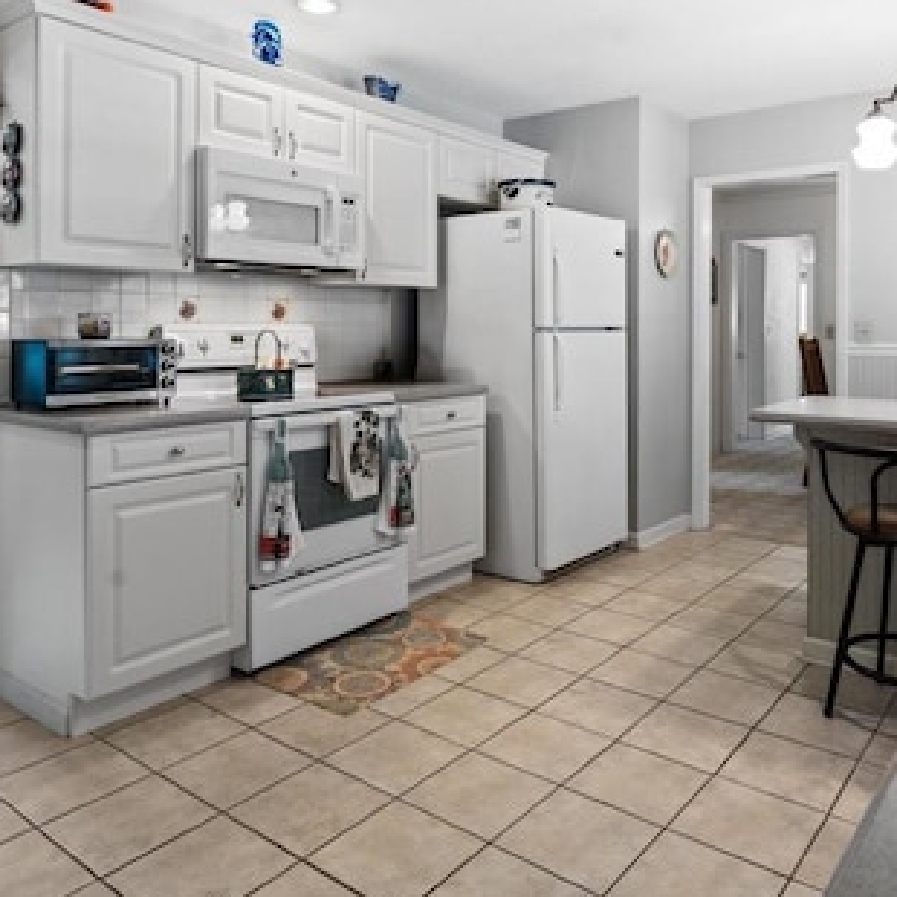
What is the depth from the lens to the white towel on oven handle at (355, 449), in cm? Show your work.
Edges: (357, 410), (353, 501)
True size across the view ~ 34.2 cm
Size in pixels = sqrt((357 - 353)**2 + (501 - 410)**2) = 91 px
Focal length ~ 870 px
Depth = focal length * true size / size in pixels = 870 * 34.2 / 91 = 327.0 cm
